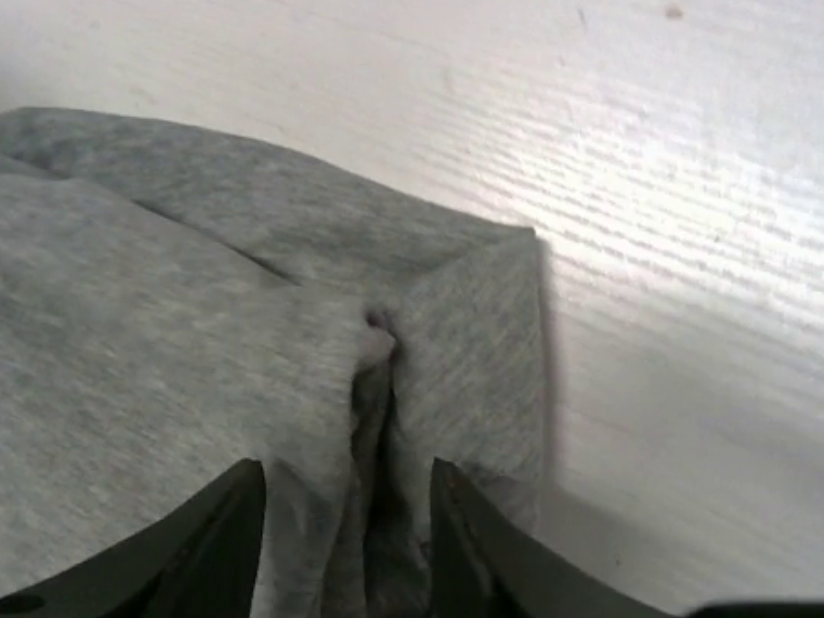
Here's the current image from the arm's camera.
> Should the TCP slide left or right to align with the grey cloth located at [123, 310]?
left
> How far must I push the gripper forward so the fingertips line up with the grey cloth? Report lengths in centimetres.
4.0 centimetres
